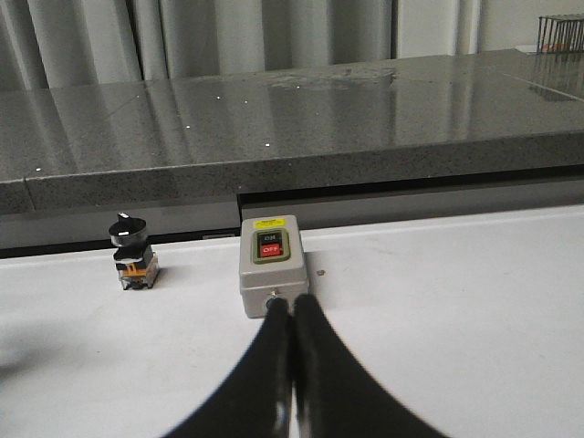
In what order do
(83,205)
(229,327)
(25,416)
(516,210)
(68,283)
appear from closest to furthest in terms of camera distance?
(25,416), (229,327), (68,283), (83,205), (516,210)

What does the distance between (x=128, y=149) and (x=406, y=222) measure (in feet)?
1.17

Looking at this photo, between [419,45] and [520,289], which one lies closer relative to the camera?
[520,289]

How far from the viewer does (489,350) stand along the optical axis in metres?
0.35

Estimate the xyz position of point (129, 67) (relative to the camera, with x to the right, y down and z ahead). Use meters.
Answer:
(-0.369, -0.326, 1.044)

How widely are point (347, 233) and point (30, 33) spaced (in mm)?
933

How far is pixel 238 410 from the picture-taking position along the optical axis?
6.7 cm

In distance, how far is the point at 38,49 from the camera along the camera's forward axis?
3.452 ft

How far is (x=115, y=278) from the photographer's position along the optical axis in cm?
47.4

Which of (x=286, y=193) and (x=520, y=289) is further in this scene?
(x=286, y=193)

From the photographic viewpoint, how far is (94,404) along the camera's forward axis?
1.081ft

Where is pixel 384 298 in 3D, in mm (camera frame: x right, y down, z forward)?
(88, 83, 415)

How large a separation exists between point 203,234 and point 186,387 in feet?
0.75

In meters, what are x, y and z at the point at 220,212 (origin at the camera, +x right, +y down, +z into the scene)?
(-0.081, 0.004, 0.528)

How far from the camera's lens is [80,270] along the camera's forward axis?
493 millimetres

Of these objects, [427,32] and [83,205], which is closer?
[83,205]

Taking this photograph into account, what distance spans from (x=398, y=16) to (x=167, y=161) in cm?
73.2

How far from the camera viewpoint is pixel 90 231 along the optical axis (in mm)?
523

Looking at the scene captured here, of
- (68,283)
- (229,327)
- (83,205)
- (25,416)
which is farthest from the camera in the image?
(83,205)

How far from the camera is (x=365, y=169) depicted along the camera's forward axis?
1.660 ft

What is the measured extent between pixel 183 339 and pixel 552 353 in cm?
29.1

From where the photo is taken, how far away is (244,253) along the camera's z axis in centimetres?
41.1

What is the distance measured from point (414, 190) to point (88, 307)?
1.234 ft
